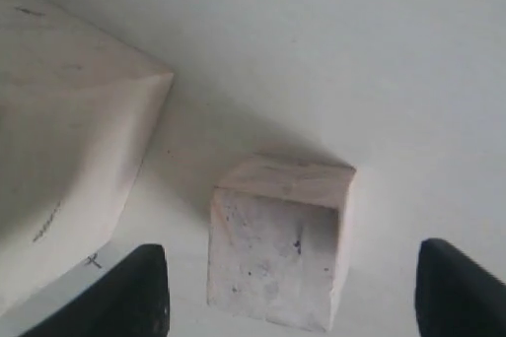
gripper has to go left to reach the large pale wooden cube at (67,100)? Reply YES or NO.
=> YES
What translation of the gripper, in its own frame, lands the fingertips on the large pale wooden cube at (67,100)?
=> 0.058 m left, 0.039 m up, 0.022 m forward
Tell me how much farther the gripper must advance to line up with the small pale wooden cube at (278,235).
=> 0.019 m
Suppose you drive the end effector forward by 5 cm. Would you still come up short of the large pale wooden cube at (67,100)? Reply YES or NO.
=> NO
